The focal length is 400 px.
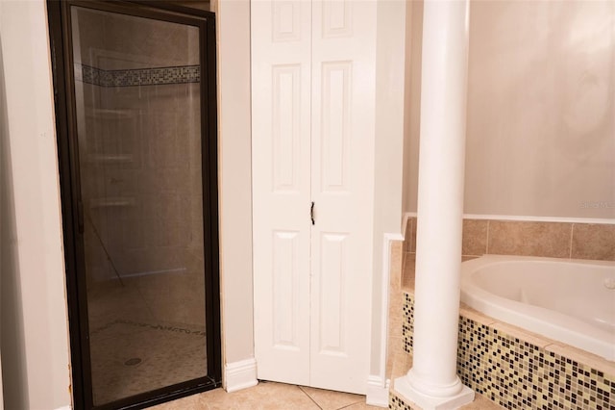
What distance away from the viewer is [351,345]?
2.21 metres

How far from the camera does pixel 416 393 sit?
1.66 meters

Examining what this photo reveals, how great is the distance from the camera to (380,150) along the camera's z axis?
209 centimetres

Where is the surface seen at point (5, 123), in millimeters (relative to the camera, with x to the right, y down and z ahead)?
(-1311, -352, 1743)

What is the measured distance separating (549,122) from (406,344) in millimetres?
1722

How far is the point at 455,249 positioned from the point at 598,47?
6.17 feet

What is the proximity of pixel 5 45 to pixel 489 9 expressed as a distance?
275cm

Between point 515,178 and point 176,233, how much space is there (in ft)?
7.74

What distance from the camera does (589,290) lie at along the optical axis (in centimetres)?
243

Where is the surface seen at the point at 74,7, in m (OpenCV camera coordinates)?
(-1.10, -0.94, 1.90)

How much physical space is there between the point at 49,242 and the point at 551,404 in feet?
7.24

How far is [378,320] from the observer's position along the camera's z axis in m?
2.17

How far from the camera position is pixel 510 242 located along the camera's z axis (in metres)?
2.73

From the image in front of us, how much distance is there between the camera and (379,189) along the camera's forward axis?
2115 millimetres

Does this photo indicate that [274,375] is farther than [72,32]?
Yes

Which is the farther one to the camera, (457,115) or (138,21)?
(138,21)

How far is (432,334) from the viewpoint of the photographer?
165cm

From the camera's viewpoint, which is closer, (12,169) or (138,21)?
(12,169)

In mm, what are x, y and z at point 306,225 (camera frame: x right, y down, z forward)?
(-8, 115, 2230)

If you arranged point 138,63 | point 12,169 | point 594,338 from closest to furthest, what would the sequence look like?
point 594,338 < point 12,169 < point 138,63

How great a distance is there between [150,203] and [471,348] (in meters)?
2.21

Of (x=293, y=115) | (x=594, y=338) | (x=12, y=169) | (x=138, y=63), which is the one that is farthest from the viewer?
(x=138, y=63)

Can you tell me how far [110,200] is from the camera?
281cm
